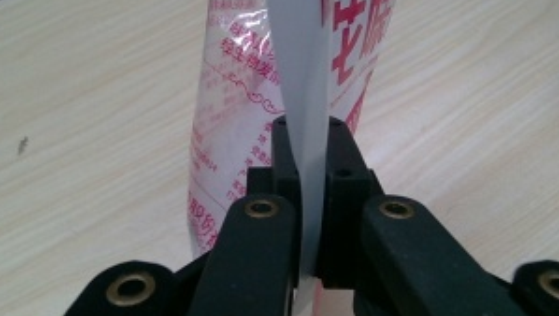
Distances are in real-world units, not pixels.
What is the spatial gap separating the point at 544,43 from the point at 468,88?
0.231ft

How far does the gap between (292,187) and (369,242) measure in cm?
2.0

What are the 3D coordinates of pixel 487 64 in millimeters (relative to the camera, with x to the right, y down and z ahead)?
(140, -63, 271)

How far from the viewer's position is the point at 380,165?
9.32 inches

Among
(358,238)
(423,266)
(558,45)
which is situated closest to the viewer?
(423,266)

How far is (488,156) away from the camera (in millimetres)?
231

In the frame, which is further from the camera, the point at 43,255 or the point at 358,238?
the point at 43,255

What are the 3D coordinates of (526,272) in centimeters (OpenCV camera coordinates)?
(3.7, 1.7, 6.1)

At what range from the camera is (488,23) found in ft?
0.964

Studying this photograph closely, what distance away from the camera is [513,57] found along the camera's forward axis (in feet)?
0.892

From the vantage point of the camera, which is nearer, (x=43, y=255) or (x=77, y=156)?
(x=43, y=255)

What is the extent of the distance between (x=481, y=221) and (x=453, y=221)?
0.014 m

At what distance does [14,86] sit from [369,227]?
0.342 metres

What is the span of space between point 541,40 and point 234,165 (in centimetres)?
25.3

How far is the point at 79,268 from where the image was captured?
0.224 metres

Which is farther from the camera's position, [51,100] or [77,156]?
[51,100]

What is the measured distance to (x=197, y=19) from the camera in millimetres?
339

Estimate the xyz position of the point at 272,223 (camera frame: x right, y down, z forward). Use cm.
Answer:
(-0.1, 1.2, 7.2)

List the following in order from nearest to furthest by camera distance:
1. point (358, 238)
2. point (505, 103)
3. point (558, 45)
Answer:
point (358, 238) → point (505, 103) → point (558, 45)

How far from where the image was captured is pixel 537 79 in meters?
0.258

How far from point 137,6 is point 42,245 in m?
0.227

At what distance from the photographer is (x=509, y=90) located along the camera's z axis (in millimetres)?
256

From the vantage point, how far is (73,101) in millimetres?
300
